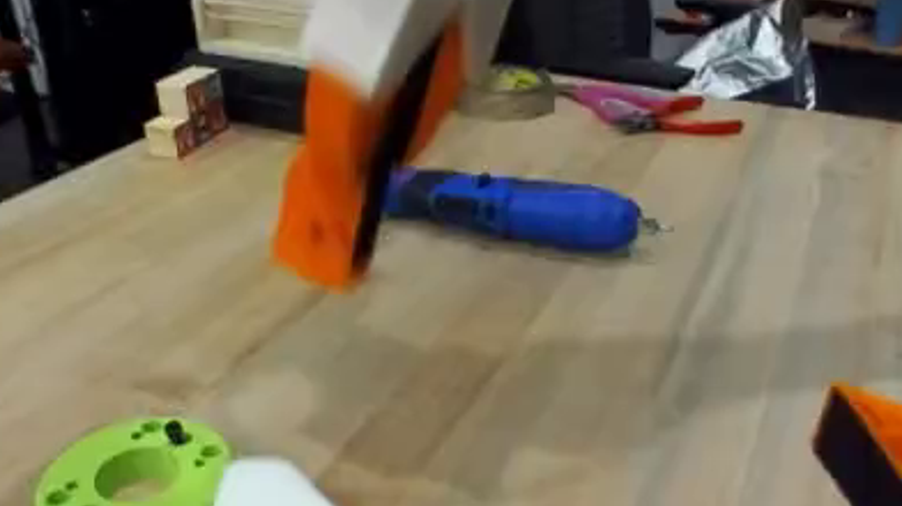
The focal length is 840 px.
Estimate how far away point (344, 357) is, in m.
0.499
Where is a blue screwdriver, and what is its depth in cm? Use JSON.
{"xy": [560, 215], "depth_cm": 59.4}
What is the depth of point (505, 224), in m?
0.614
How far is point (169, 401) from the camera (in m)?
0.464
